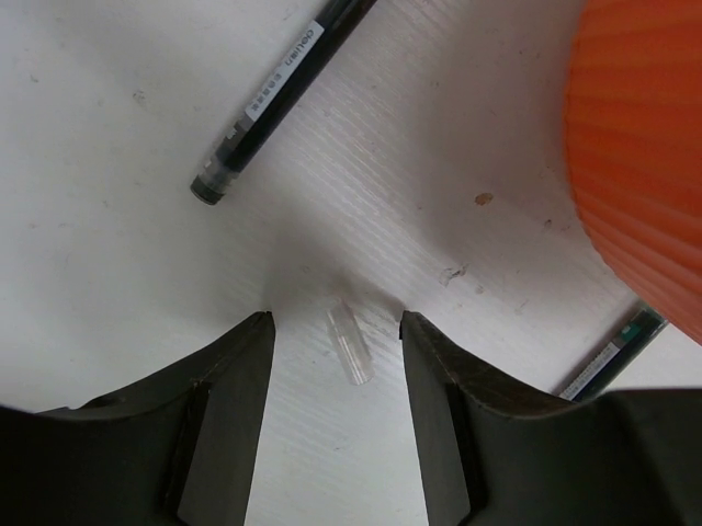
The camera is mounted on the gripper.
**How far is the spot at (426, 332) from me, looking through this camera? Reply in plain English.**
From the lens, the spot at (426, 332) is about 0.115 metres away.

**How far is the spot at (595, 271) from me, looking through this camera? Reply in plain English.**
From the lens, the spot at (595, 271) is about 0.150 metres away.

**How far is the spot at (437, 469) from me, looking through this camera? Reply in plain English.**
From the lens, the spot at (437, 469) is about 0.088 metres away.

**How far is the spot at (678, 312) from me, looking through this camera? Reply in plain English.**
From the lens, the spot at (678, 312) is about 0.089 metres away.

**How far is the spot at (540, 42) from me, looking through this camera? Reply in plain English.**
From the lens, the spot at (540, 42) is about 0.119 metres away.

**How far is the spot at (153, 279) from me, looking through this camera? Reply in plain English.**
From the lens, the spot at (153, 279) is about 0.141 metres away.

